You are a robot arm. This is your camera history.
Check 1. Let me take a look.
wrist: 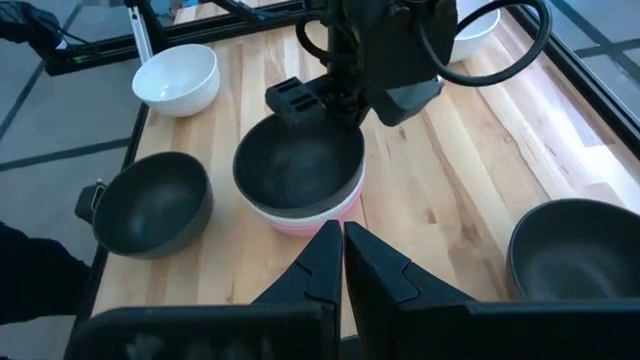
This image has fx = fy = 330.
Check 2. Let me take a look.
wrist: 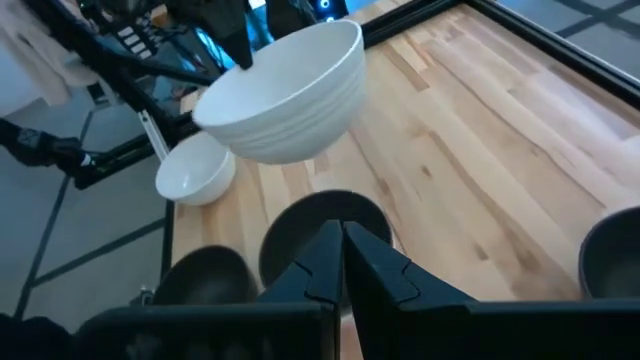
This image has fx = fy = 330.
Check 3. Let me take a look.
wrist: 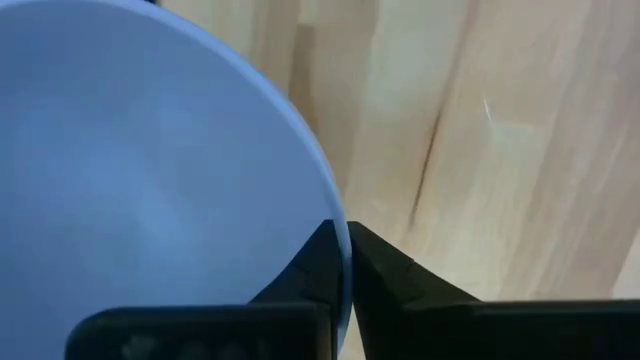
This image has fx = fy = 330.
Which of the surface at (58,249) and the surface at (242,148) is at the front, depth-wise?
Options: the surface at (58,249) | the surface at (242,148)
the surface at (242,148)
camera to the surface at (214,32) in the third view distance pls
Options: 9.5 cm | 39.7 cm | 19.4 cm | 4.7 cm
19.4 cm
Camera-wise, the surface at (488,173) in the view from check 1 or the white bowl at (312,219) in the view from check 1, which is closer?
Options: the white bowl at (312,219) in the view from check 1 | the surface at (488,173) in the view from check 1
the white bowl at (312,219) in the view from check 1
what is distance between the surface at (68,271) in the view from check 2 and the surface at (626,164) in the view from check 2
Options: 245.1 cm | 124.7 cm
245.1 cm
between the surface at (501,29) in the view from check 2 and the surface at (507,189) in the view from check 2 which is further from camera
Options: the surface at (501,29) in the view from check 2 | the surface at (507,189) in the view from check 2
the surface at (501,29) in the view from check 2
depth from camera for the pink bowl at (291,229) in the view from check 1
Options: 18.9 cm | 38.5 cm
38.5 cm
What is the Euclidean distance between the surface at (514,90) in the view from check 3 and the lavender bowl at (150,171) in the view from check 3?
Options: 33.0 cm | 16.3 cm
16.3 cm
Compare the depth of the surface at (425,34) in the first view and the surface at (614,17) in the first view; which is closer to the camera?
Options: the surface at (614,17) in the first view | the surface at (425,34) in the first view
the surface at (425,34) in the first view
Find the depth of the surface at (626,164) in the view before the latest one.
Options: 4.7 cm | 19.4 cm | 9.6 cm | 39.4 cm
39.4 cm
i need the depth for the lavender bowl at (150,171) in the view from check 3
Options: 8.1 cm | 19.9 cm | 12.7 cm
12.7 cm
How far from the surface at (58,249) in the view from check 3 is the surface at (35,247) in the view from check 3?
0.8 cm
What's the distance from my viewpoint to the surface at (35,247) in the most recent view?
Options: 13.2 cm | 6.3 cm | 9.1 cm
13.2 cm
